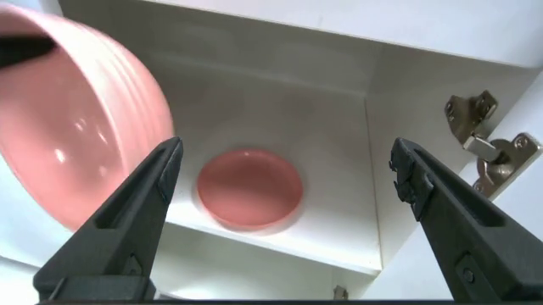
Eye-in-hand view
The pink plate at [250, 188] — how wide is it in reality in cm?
16.2 cm.

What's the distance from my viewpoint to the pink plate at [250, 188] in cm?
44.1 cm.

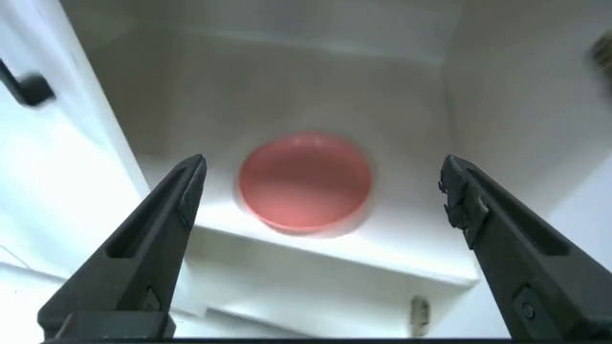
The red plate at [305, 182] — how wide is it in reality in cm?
16.9 cm.

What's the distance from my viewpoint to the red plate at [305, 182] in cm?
40.2 cm.

